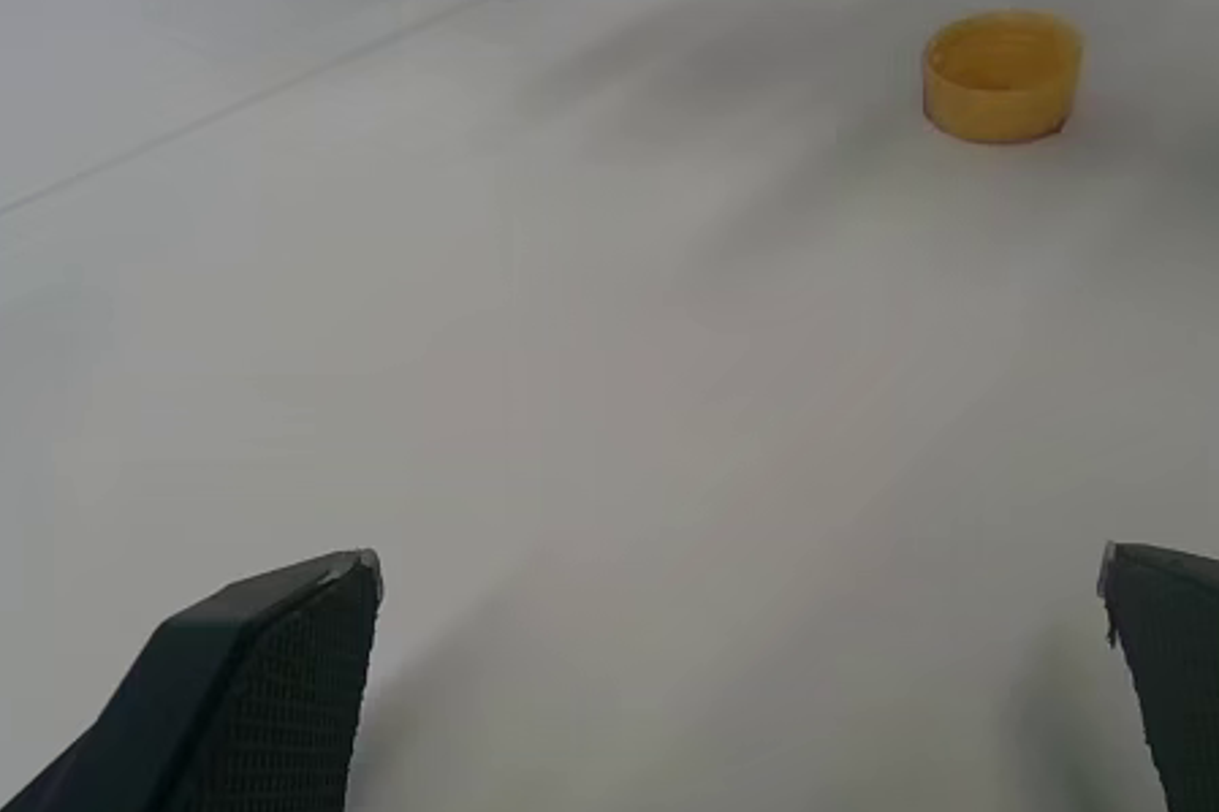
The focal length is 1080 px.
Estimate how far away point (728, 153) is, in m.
0.21
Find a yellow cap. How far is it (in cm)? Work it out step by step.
Location: (1003, 77)
Endpoints: (924, 78), (1079, 78)
Span in the image = 1079 - 924 = 155 px
Actual span ≈ 2.8 cm
Distance = focal length * actual span / span in the image = 1080 * 2.8 / 155 = 19.5 cm
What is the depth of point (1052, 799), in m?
0.11
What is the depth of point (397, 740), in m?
0.12
